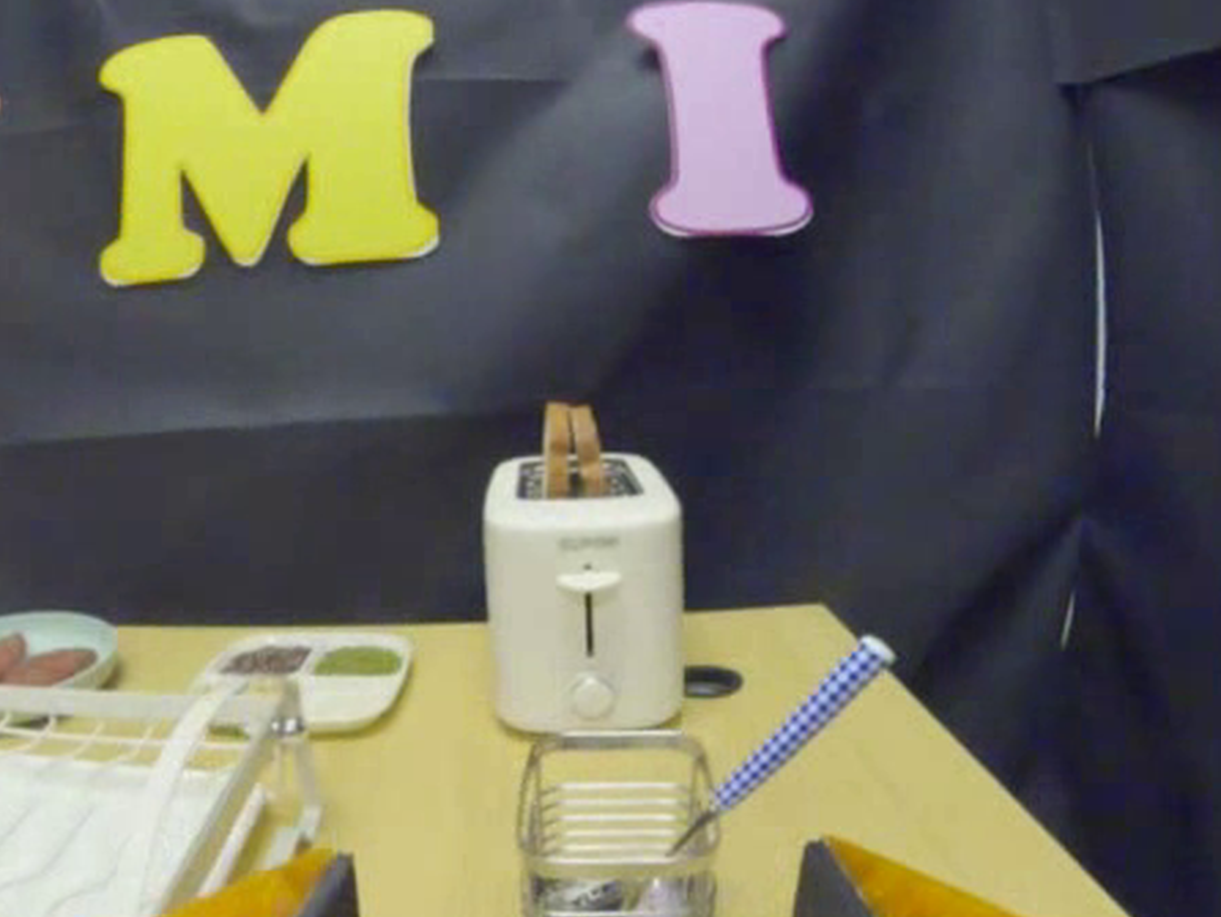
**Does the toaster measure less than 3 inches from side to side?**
No

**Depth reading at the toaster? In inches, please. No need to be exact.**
20 inches

